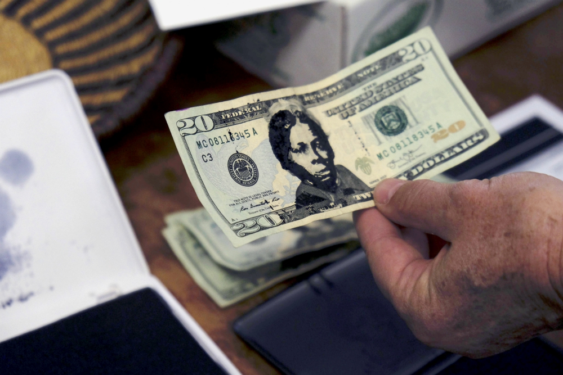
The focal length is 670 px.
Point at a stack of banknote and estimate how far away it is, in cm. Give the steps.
Location: (254, 256)
Opposite edges: (178, 257), (358, 245)
Apparent size = √((358 − 178)² + (257 − 245)²) = 180 px
Actual size ≈ 10.4 cm
Distance from the camera = focal length × actual size / apparent size = 670 × 10.4 / 180 = 38.7 cm
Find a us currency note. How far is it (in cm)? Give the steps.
Location: (329, 140)
Opposite edges: (192, 183), (471, 97)
Apparent size = √((471 − 192)² + (183 − 97)²) = 292 px
Actual size ≈ 15.1 cm
Distance from the camera = focal length × actual size / apparent size = 670 × 15.1 / 292 = 34.6 cm
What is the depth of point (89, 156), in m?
0.348
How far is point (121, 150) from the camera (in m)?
0.440
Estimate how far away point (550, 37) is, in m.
0.501
